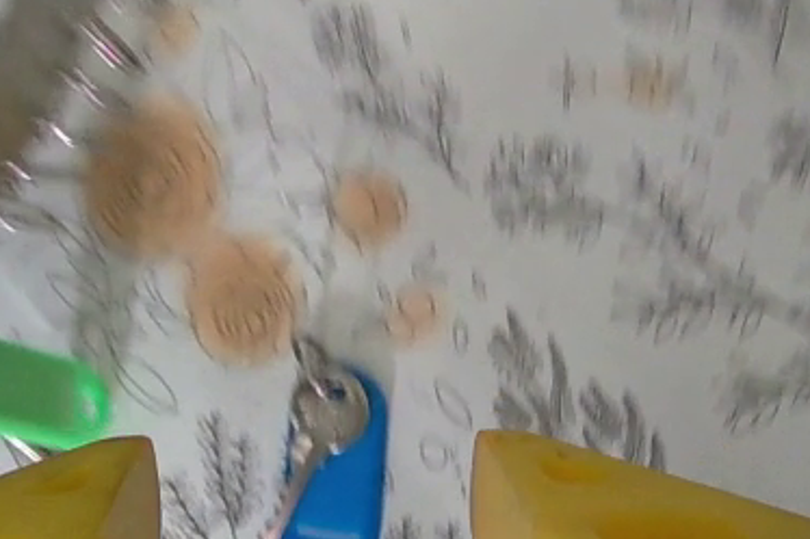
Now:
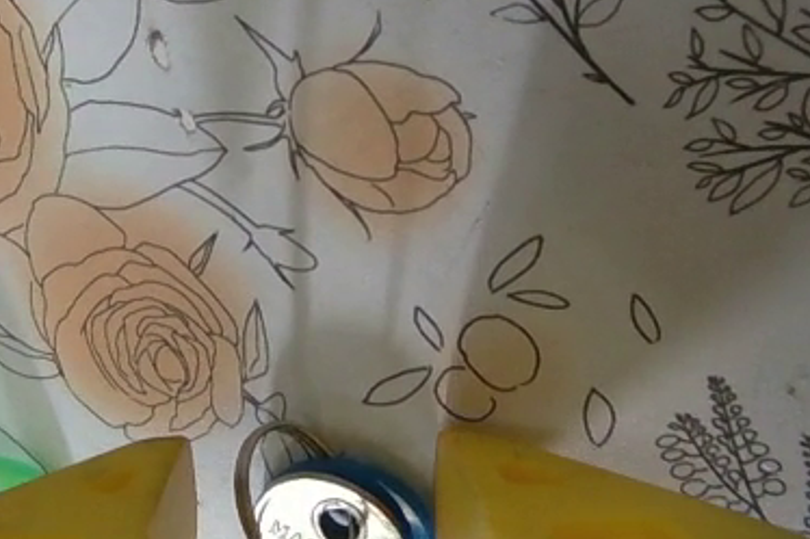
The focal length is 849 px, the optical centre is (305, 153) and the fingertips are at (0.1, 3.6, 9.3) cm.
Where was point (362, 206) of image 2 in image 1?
[359, 240]
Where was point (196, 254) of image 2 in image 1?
[278, 264]
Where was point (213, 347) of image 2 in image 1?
[279, 311]
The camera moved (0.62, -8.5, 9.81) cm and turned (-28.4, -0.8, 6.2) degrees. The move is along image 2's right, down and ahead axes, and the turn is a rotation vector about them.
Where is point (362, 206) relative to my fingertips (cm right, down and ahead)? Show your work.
Same point in image 1: (359, 240)
Lens distortion: small
With the camera's turn undone = (359, 240) rotated by (28.4, 0.8, -6.2) degrees = (361, -207)
Parallax in y = -207 - 206 = -413 px
Pixels from centre = -207 - 153 = -360 px
Depth = (focal length * move down - pixels from centre * move ahead) / parallax = (849 * (-8.5) - (-360) * 9.81) / (-413) = (-7216.5 - (-3531.6)) / (-413) = -3684.9 / (-413) = 8.9 cm
Right of the camera = (x - centre x) * depth / focal length = (362 - 305) * 8.9 / 849 = 0.6 cm
Down from the camera = (y - centre y) * depth / focal length = (206 - 153) * 8.9 / 849 = 0.6 cm
Offset = (right, down, depth) - fingertips = (0.6, 0.6, 8.9) - (0.1, 3.6, 9.3) = (0.5, -3.0, -0.4) cm
Between the fingers? no
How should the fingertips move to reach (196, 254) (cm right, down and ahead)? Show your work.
Same point in image 1: (278, 264)
Lens distortion: small
With the camera's turn undone = (278, 264) rotated by (28.4, 0.8, -6.2) degrees = (278, -169)
Parallax in y = -169 - 254 = -423 px
Pixels from centre = -169 - 153 = -322 px
Depth = (focal length * move down - pixels from centre * move ahead) / parallax = (849 * (-8.5) - (-322) * 9.81) / (-423) = (-7216.5 - (-3158.82)) / (-423) = -4057.68 / (-423) = 9.6 cm
Right of the camera = (x - centre x) * depth / focal length = (196 - 305) * 9.6 / 849 = -1.2 cm
Down from the camera = (y - centre y) * depth / focal length = (254 - 153) * 9.6 / 849 = 1.1 cm
Offset = (right, down, depth) - fingertips = (-1.2, 1.1, 9.6) - (0.1, 3.6, 9.3) = (-1.3, -2.5, 0.3) cm
Between the fingers? no
